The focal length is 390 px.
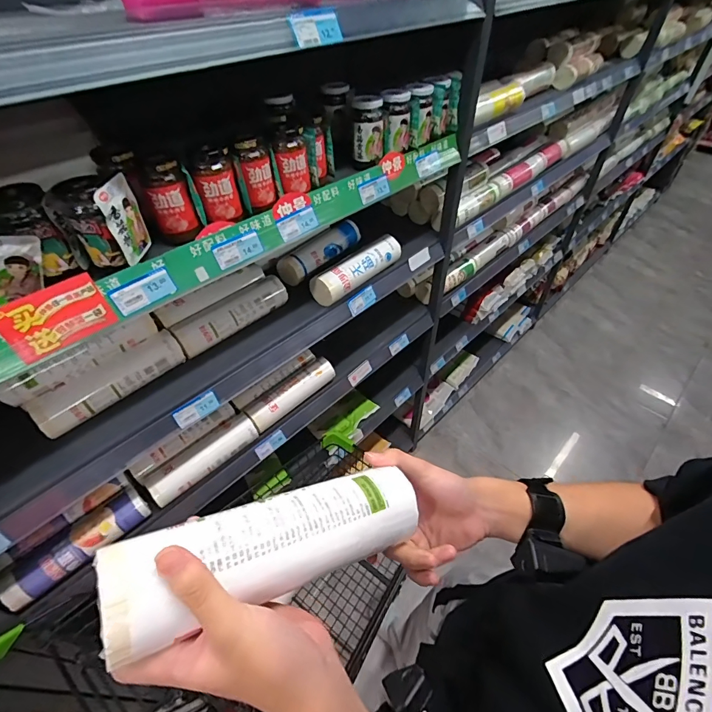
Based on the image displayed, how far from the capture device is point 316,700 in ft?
0.768

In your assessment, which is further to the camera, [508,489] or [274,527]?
[508,489]

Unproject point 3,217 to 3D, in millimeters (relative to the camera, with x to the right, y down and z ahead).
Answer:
(-402, -158, 441)

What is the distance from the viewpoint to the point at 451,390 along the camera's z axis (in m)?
1.916

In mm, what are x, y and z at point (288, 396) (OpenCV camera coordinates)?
(-161, 97, 928)

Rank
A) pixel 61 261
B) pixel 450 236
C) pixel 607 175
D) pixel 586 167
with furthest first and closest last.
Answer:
pixel 607 175, pixel 586 167, pixel 450 236, pixel 61 261

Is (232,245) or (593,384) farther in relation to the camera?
(593,384)

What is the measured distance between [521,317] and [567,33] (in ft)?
4.485

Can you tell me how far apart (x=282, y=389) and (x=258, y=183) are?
1.591ft

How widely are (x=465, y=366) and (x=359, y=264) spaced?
1.259 meters

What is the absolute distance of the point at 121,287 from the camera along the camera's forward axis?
500 millimetres

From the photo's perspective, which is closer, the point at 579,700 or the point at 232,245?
the point at 579,700

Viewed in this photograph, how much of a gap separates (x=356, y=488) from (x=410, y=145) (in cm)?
69.9

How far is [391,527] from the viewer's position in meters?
0.332

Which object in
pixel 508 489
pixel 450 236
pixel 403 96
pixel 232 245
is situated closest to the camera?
pixel 508 489

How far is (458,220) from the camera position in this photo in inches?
42.08

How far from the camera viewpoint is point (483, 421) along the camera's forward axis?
190.8cm

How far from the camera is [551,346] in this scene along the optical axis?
225.9cm

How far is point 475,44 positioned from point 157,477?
1.079 m

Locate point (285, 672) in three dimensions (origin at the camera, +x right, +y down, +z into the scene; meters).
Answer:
(-0.042, 0.190, 0.232)

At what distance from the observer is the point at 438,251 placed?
1.064 meters

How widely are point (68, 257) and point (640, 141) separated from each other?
111.62 inches

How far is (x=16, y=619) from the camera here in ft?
2.134
